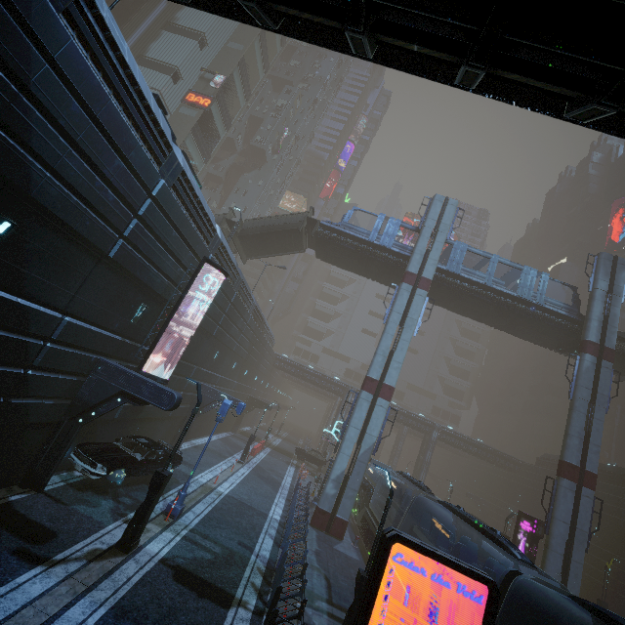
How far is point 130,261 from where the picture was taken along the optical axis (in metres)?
11.9

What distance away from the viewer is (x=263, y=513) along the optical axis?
18.4 metres

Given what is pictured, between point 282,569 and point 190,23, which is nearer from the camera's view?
point 282,569

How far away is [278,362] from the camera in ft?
162

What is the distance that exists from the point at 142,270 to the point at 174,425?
14291mm

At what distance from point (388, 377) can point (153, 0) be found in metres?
51.7

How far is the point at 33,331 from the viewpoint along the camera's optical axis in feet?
30.6

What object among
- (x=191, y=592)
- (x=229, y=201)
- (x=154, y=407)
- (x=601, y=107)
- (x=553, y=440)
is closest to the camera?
(x=601, y=107)

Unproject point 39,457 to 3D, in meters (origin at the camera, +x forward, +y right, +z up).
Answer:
(11.21, -9.79, -5.20)

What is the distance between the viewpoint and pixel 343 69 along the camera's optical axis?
71125 mm

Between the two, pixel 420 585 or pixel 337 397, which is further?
pixel 337 397

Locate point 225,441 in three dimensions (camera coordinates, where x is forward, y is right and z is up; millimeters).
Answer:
(32469, -9081, -13444)

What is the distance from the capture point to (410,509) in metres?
16.0

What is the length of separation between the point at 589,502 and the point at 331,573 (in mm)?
17661

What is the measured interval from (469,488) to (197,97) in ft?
238

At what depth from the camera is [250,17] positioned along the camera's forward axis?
18.1 ft

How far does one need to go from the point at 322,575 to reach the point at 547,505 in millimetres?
38865

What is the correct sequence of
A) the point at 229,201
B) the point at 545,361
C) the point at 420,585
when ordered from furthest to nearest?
the point at 545,361
the point at 229,201
the point at 420,585

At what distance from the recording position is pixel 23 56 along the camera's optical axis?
6668 millimetres

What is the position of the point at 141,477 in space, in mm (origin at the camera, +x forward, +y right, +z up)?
(15961, -8754, -8404)

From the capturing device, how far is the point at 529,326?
88.1ft

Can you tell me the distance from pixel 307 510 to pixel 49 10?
22616 millimetres

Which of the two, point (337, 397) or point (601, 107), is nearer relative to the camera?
point (601, 107)
